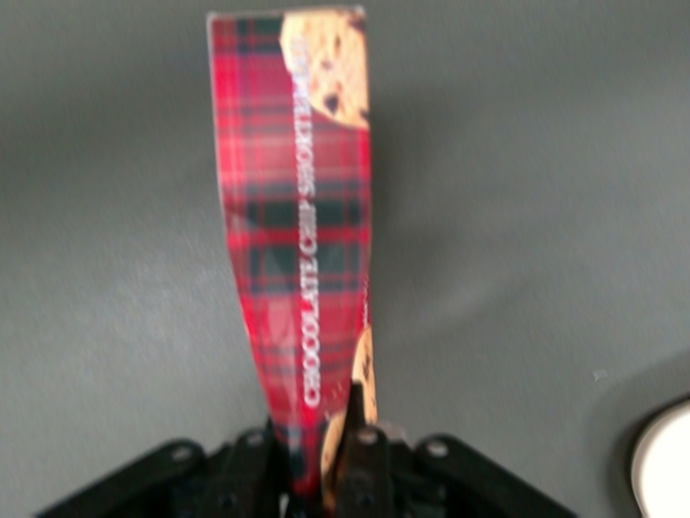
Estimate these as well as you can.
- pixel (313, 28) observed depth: 9.5cm.
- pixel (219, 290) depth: 20.0cm.
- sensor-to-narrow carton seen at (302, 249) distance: 10.0cm.
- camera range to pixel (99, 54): 19.3cm.
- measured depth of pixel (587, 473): 21.1cm.
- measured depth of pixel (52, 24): 19.1cm.
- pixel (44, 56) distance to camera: 19.2cm.
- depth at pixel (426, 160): 20.1cm.
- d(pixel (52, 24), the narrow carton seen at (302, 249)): 18.8cm.
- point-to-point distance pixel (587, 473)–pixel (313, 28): 23.6cm.
